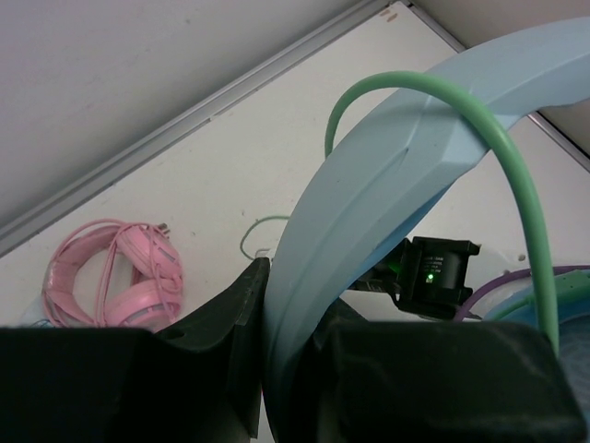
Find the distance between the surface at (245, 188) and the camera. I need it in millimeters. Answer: ~625 mm
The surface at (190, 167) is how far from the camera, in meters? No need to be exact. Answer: ~0.63 m
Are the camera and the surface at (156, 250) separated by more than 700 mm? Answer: no
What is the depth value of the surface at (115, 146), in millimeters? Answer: ~655 mm
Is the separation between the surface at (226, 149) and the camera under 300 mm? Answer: no
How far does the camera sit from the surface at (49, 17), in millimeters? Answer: ~435 mm
